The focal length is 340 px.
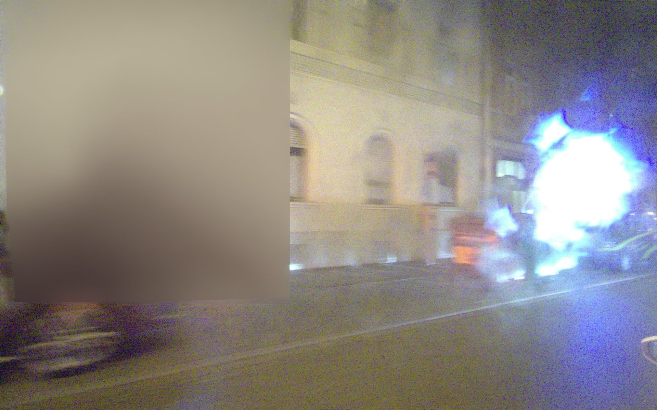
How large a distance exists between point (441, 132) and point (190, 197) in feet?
26.0

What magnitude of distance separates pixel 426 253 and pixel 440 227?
151 centimetres

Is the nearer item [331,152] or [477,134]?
[331,152]

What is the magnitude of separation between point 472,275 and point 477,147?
6.49m

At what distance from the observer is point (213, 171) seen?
731cm

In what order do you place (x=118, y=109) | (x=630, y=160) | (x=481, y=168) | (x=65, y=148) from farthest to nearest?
(x=630, y=160)
(x=481, y=168)
(x=118, y=109)
(x=65, y=148)

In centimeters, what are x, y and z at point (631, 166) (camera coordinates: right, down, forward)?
(1666, -218, 1866)

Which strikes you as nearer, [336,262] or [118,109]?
[118,109]

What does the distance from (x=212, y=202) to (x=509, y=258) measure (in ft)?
20.1

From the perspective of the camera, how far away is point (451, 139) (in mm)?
11296

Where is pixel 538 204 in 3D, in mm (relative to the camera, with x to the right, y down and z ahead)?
(8466, -117, 13748)

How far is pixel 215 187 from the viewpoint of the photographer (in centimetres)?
731

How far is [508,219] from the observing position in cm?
627

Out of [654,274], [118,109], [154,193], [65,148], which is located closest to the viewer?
[65,148]

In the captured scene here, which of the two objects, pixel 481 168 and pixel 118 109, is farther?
pixel 481 168

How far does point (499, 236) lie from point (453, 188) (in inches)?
223

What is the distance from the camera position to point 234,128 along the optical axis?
7528mm

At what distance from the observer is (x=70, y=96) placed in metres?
6.05

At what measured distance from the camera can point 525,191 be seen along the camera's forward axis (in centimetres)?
1365

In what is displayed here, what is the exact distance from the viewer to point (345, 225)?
901cm

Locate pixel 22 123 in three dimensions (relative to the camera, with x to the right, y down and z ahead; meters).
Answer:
(-5.24, -1.37, 5.72)

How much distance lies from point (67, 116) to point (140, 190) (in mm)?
1698

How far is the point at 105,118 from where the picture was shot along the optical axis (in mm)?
6302
